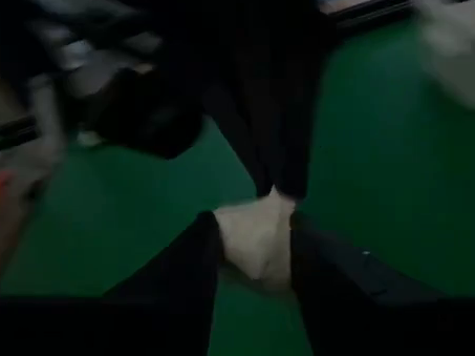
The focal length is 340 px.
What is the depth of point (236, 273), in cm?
9.8
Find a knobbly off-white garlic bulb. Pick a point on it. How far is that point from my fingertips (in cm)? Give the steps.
Where the fingertips would meet: pixel (254, 227), depth ≈ 10.9 cm
Knobbly off-white garlic bulb: pixel (251, 238), depth ≈ 9.7 cm
Forward = object depth - fingertip depth = 9.7 - 10.9 = -1.2 cm
Right of the fingertips ≈ -0.2 cm
Down from the fingertips ≈ 0.1 cm
Distance = sqrt(forward^2 + right^2 + down^2) = sqrt((-1.2)^2 + (-0.2)^2 + 0.1^2) = 1.2 cm
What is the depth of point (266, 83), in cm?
12.3
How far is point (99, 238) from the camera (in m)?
0.38
